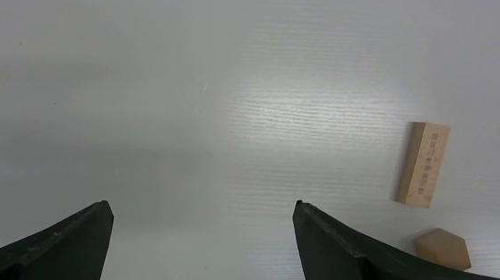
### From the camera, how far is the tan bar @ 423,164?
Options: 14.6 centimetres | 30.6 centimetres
30.6 centimetres

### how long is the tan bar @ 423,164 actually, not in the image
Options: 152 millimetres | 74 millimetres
74 millimetres

